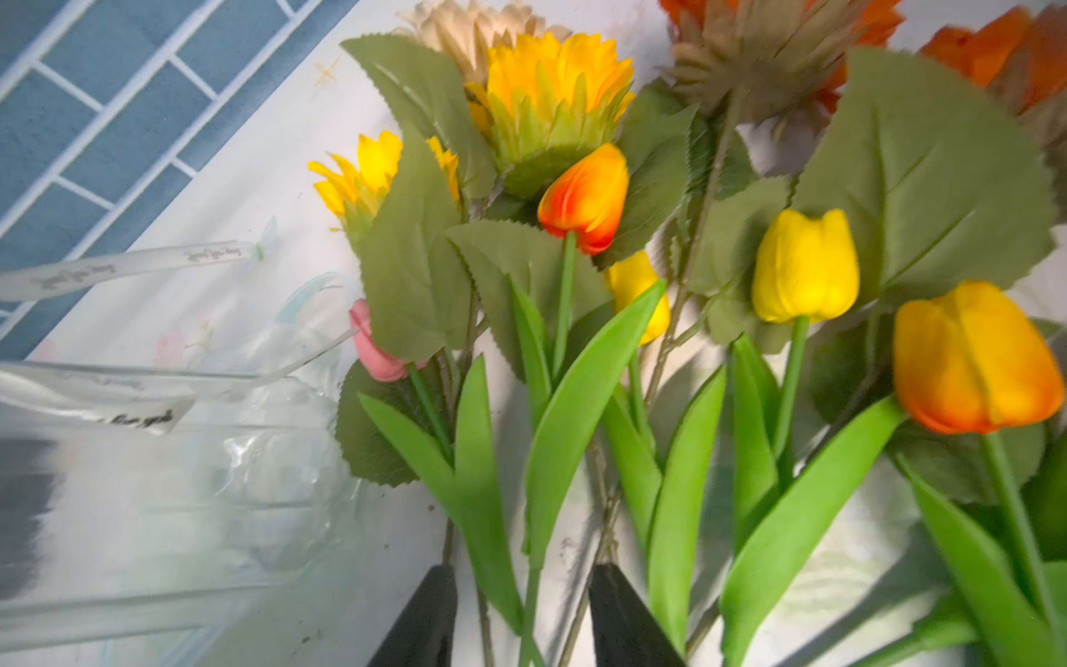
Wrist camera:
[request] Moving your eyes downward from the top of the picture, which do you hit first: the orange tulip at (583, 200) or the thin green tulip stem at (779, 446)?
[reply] the orange tulip
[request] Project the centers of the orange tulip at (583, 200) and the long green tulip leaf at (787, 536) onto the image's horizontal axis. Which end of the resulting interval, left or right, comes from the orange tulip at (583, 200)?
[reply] left
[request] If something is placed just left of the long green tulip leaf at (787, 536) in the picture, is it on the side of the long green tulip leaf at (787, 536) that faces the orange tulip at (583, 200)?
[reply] yes
